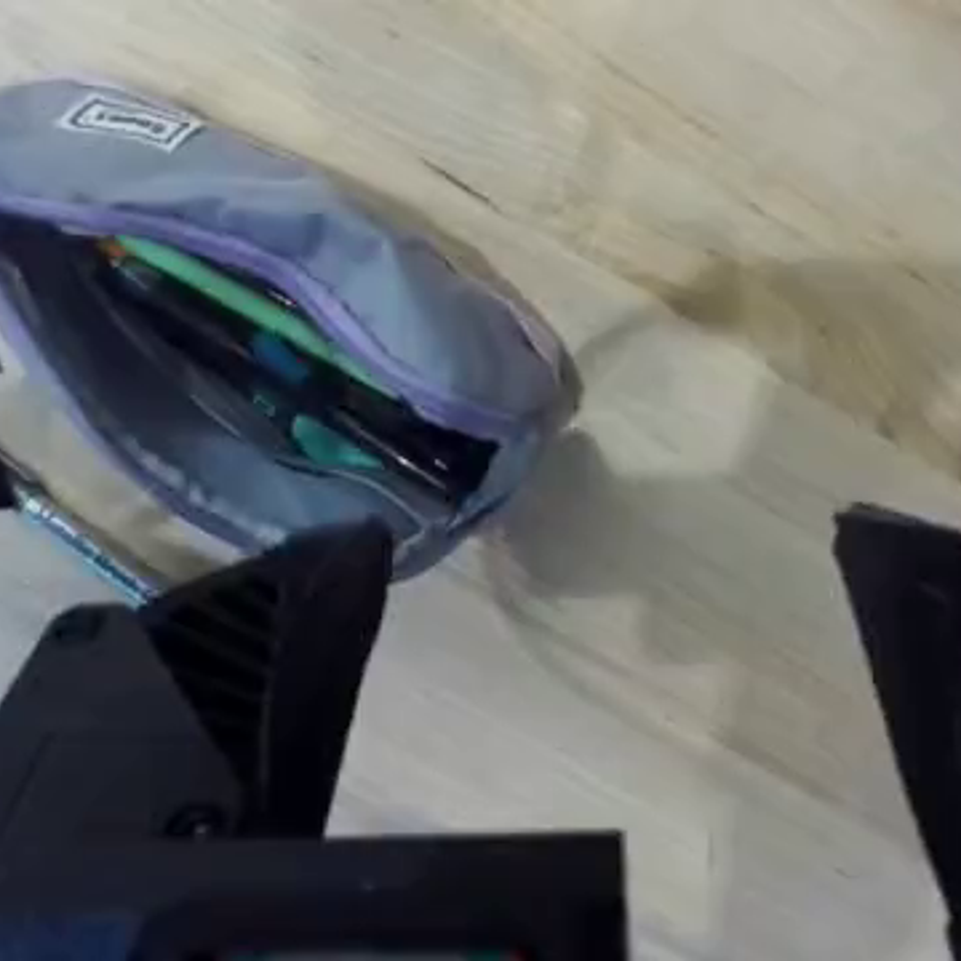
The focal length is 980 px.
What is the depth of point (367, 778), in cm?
40.4
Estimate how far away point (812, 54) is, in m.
0.352
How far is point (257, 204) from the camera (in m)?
0.293
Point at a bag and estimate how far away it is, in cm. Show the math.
Location: (94, 174)
Opposite edges: (130, 473), (325, 176)
Size in pixels = √((325 - 130)² + (473 - 176)²) = 355 px
True size ≈ 11.0 cm
Distance = focal length · true size / size in pixels = 980 · 11.0 / 355 = 30.4 cm
